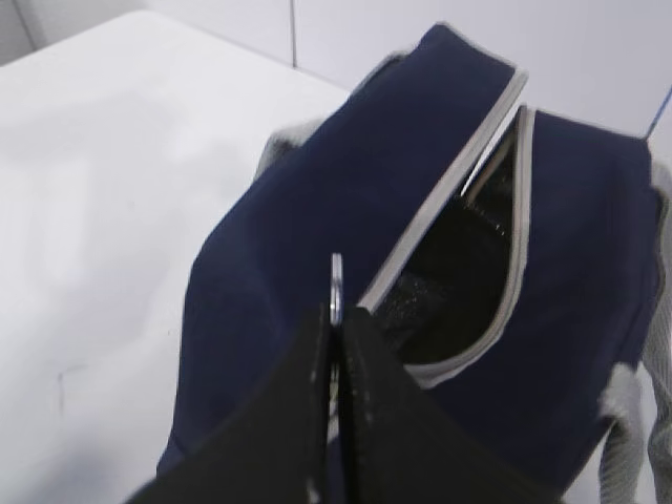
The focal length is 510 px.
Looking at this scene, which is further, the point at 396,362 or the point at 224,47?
the point at 224,47

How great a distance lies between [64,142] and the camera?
0.56m

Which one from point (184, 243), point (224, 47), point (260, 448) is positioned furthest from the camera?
point (224, 47)

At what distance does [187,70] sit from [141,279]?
34.8cm

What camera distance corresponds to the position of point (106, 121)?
0.59 m

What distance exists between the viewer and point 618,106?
45.9 centimetres

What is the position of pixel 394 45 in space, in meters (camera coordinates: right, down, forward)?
(0.061, -0.205, 0.567)

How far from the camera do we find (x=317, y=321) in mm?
106

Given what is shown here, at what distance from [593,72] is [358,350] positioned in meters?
0.45

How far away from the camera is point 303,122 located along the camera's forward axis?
1.948ft

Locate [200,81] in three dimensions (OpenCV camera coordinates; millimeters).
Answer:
(-176, -193, 659)

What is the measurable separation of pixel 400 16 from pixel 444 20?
5.1cm

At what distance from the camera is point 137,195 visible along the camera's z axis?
0.51m

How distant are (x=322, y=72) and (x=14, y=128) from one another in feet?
1.19

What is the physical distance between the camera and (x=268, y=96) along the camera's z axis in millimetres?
637

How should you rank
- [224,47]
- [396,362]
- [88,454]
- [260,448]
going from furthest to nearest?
[224,47] > [88,454] > [396,362] > [260,448]

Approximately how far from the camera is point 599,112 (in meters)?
0.47

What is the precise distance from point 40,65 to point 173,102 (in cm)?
20.5

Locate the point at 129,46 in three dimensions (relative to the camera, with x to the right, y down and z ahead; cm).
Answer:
(-28.8, -25.7, 71.7)

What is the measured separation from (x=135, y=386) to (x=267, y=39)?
1.592 feet

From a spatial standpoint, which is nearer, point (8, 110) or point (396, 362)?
point (396, 362)

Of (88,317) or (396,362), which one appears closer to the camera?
(396,362)

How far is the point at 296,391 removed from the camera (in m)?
0.08
